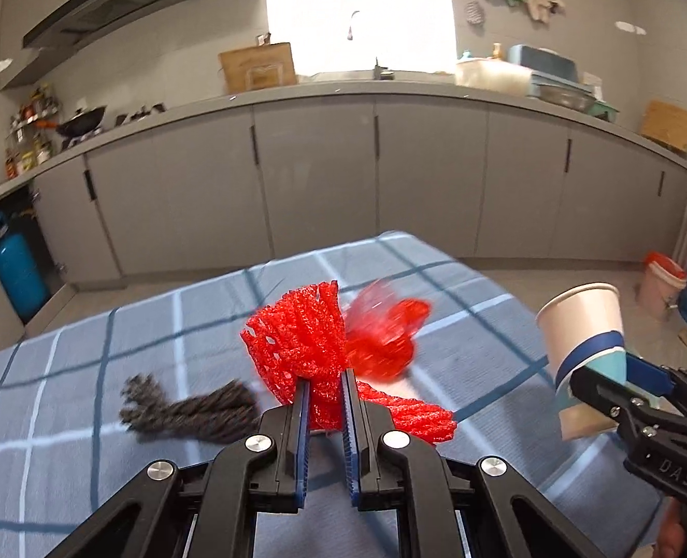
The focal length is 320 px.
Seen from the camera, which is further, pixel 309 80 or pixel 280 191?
pixel 309 80

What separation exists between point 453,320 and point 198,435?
28.0cm

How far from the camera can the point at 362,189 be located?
1.146m

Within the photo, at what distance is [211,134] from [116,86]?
1.076m

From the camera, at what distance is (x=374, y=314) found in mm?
235

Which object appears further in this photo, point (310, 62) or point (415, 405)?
point (310, 62)

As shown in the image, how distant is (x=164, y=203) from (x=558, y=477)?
4.604ft

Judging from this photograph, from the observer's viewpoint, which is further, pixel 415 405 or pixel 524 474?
pixel 524 474

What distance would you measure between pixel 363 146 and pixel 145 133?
0.844 metres

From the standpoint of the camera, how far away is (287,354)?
0.122m

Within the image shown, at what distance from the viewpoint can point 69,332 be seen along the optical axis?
33.0cm

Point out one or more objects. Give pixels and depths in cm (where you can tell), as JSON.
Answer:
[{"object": "checked table", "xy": [66, 459], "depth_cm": 17.6}, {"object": "red foam net", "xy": [300, 342]}, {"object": "small bucket", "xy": [662, 285]}, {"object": "dark foam net", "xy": [190, 412]}]

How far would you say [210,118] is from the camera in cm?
98.2

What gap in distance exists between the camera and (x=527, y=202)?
1.152 m

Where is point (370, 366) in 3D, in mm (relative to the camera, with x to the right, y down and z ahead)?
(22, 70, 251)

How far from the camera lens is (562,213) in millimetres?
1167

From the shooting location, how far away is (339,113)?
39.22 inches

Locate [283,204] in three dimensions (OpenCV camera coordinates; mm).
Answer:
(-224, -281, 1173)
